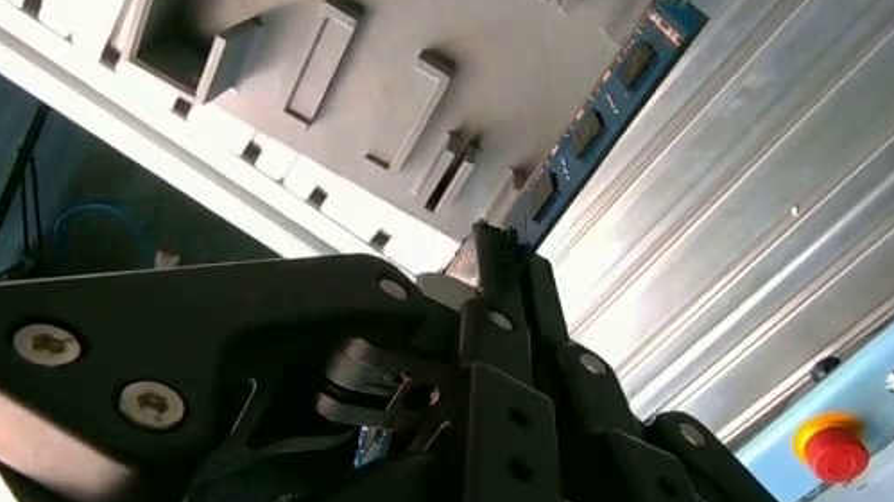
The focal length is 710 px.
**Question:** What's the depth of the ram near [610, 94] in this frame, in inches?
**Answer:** 6.0 inches, roughly.

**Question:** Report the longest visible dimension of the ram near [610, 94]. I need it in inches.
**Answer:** Approximately 2.4 inches.

